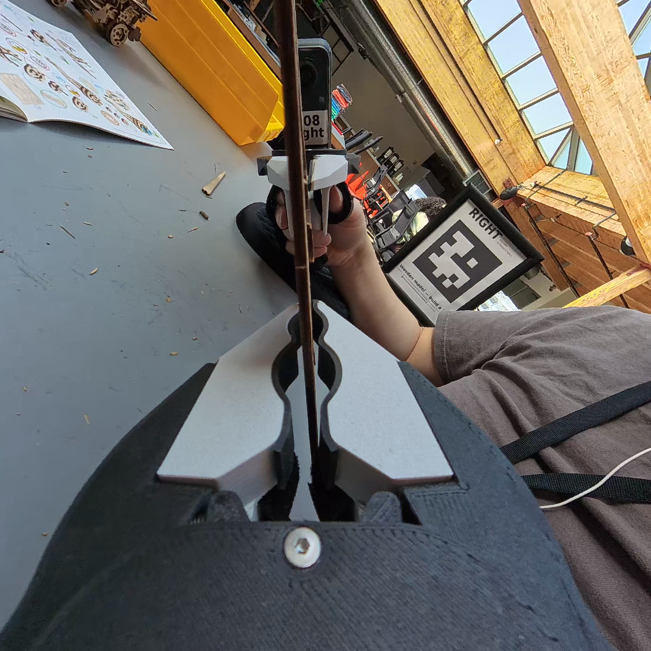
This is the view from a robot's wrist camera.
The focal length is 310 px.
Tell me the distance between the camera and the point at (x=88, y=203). 7.7 inches
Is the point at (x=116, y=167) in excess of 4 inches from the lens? Yes
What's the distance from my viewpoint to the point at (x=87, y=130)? 9.4 inches
